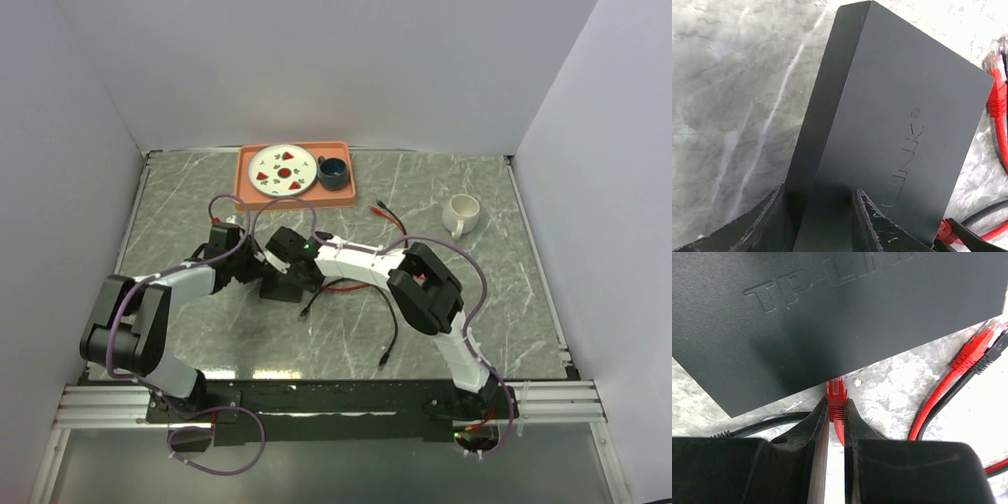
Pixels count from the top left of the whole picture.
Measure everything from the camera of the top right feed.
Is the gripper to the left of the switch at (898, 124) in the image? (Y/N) Y
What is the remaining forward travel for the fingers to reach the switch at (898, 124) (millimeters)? ~27 millimeters
